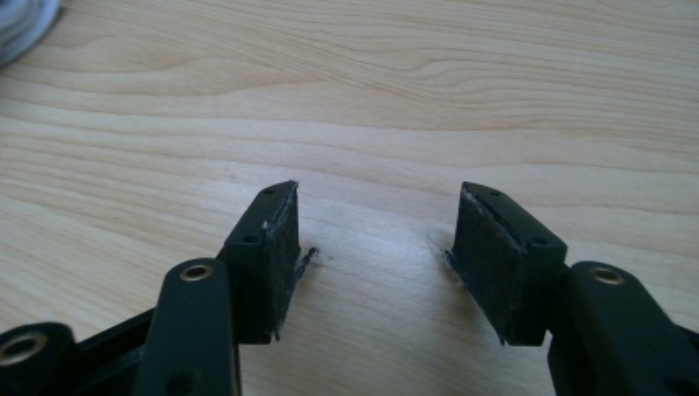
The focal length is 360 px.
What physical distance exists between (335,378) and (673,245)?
10.6 centimetres

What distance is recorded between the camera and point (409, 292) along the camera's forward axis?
102mm

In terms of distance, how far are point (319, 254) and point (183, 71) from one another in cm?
10.4

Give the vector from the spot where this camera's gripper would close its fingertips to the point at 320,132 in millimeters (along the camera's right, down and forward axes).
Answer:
(-19, -30, 20)

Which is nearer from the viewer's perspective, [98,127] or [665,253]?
[665,253]

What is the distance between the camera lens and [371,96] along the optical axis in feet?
0.46

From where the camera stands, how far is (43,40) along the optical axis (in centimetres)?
16.7

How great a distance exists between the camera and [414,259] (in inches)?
4.20

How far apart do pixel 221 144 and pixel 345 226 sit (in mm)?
57

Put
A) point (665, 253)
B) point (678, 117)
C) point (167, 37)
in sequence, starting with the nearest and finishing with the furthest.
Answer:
point (665, 253) → point (678, 117) → point (167, 37)

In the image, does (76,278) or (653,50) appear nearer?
(76,278)

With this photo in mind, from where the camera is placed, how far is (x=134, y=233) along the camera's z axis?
114 mm

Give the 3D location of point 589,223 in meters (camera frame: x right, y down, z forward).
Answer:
(0.075, 0.008, 0.110)

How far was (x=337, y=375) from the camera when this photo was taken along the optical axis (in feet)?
0.30

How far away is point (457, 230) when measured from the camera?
0.10 metres

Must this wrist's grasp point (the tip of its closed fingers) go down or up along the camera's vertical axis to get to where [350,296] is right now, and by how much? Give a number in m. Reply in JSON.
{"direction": "down", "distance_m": 0.021}

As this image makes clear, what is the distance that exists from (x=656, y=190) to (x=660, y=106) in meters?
0.04

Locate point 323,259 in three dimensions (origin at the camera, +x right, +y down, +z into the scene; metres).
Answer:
(-0.007, 0.019, 0.108)

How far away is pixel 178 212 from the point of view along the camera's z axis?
11.8 centimetres

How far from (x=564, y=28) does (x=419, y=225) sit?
121 mm

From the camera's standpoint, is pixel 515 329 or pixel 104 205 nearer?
pixel 515 329

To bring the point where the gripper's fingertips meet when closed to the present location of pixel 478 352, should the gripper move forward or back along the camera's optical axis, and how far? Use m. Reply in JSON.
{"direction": "back", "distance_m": 0.019}

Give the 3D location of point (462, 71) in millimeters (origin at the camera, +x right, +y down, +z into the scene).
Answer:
(47, -52, 146)

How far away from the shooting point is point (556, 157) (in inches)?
4.86

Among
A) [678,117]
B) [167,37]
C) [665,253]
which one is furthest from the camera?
[167,37]

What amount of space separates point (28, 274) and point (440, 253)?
0.412ft

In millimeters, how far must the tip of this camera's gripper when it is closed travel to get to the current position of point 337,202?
15
